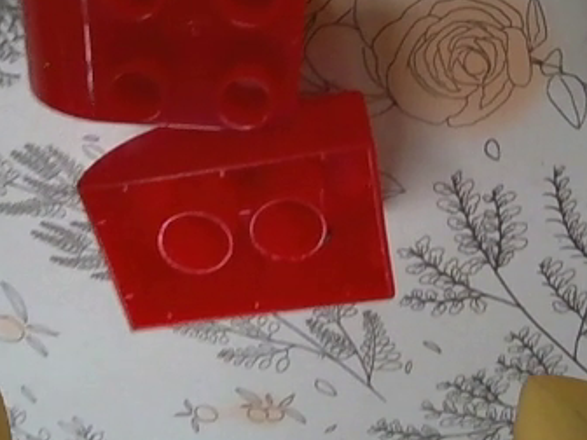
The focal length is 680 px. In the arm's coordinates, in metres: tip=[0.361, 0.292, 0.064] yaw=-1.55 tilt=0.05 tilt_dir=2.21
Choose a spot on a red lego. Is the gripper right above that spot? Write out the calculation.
Red lego: at (165, 7)
Spot straight below the gripper: (265, 287)
Gap right in the image ≈ -0.013 m
Gap up in the image ≈ 0.048 m
Image right, in the arm's axes = (cos(yaw), sin(yaw)) = (cos(-1.55), sin(-1.55)) = (0.021, -1.000)
Image up, in the arm's axes = (-sin(yaw), cos(yaw)) = (1.000, 0.021)
Move = gap right * image right + gap up * image up = -0.013 * (0.021, -1.000) + 0.048 * (1.000, 0.021) = (0.048, 0.014) m
Goal = tip + move = (0.361, 0.292) + (0.048, 0.014) = (0.409, 0.306) m
Distance to move = sqrt(0.048^2 + 0.014^2) = 0.050 m
Lined up (within 0.02 m)? 0.050 >= 0.02, so no
